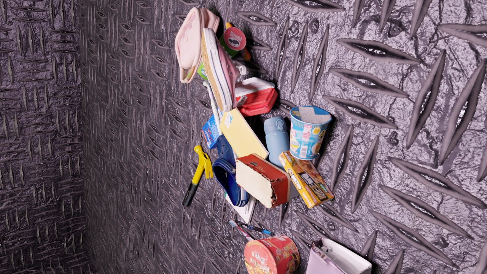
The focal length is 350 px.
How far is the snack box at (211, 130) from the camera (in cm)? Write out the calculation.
Edges: (207, 121), (214, 147)
True span parallel to the image plane: about 9.6 cm
Span in pixels = sqrt((214 - 207)^2 + (147 - 121)^2) = 27 px
Distance from the camera = focal length * true span / span in pixels = 350 * 9.6 / 27 = 124.4 cm
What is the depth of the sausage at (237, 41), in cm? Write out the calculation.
Edges: (226, 22), (250, 60)
True span parallel to the image plane: about 13.5 cm
Span in pixels = sqrt((250 - 226)^2 + (60 - 22)^2) = 45 px
Distance from the camera = focal length * true span / span in pixels = 350 * 13.5 / 45 = 105.0 cm
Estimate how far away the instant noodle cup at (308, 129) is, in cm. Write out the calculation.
Edges: (309, 105), (309, 160)
True span parallel to the image plane: about 13.3 cm
Span in pixels = 160 - 105 = 55 px
Distance from the camera = focal length * true span / span in pixels = 350 * 13.3 / 55 = 84.6 cm
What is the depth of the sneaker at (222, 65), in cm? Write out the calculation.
Edges: (205, 28), (235, 107)
True span parallel to the image plane: about 23.4 cm
Span in pixels = sqrt((235 - 205)^2 + (107 - 28)^2) = 85 px
Distance from the camera = focal length * true span / span in pixels = 350 * 23.4 / 85 = 96.4 cm
